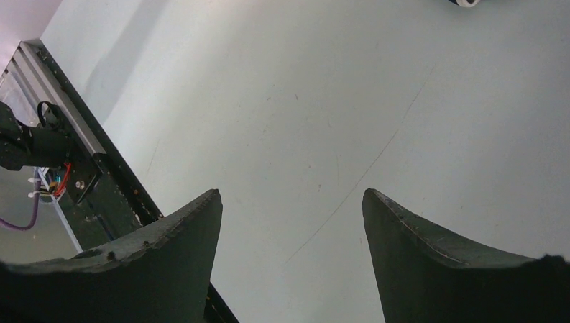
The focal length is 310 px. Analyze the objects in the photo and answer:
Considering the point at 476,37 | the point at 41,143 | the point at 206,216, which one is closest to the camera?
the point at 206,216

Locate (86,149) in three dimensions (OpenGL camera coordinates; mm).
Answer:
(-326, 20, -515)

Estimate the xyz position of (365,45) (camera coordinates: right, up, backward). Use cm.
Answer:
(8.9, 12.7, -33.6)

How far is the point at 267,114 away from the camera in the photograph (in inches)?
14.98

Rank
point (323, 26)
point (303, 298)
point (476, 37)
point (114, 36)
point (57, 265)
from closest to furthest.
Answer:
point (57, 265)
point (476, 37)
point (303, 298)
point (323, 26)
point (114, 36)

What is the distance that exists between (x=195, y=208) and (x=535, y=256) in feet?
0.940

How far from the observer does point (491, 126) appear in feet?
0.904

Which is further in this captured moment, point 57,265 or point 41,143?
point 41,143

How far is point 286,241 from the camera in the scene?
1.154 feet

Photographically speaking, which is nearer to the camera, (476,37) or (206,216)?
(206,216)

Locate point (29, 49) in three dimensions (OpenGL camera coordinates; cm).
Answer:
(-53.2, 23.4, -65.1)

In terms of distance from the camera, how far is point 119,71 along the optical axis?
0.513m

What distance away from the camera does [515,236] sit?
0.259 m

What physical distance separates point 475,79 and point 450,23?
64mm

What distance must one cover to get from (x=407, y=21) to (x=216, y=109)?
25.2 cm

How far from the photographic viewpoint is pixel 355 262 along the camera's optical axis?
316 millimetres

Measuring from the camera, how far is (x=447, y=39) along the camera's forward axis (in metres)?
0.300

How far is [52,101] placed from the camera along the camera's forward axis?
582 millimetres

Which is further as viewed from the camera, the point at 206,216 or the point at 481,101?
the point at 481,101

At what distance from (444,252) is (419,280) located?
0.014m

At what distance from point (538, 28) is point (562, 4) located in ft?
0.083

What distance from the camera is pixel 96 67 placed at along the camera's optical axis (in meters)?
0.541

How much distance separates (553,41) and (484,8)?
0.066m
